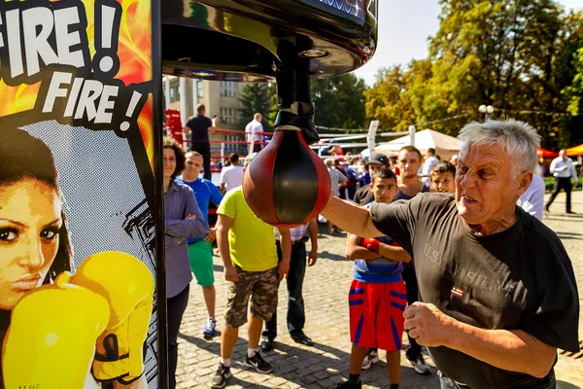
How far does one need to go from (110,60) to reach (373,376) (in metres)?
4.20

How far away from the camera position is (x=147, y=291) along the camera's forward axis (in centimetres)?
101

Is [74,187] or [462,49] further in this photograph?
[462,49]

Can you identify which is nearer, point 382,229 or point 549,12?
point 382,229

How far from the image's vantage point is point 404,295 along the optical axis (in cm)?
420

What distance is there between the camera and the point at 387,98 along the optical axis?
39.8 m

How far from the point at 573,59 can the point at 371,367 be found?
33157 millimetres

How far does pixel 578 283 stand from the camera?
7.27 metres

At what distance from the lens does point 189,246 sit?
17.0 feet

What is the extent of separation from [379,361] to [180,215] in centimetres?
247

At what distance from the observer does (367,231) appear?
2.75 metres

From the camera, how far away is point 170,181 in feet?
13.3

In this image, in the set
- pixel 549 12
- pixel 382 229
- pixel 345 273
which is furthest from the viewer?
pixel 549 12

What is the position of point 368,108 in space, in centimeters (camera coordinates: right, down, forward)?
(657, -731, 4056)

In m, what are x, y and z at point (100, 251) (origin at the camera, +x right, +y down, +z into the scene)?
(-0.38, 0.11, 0.94)

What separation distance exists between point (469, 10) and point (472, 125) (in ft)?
108

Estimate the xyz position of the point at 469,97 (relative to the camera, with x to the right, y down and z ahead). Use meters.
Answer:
(11.54, -6.26, 30.86)

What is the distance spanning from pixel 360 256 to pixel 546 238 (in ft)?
6.85

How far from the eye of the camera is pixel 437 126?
32094mm

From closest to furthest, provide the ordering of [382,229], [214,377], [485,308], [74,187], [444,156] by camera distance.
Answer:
[74,187] < [485,308] < [382,229] < [214,377] < [444,156]

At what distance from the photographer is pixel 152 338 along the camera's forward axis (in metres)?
1.04

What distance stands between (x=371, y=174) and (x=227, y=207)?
219cm

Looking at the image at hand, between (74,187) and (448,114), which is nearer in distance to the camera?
(74,187)
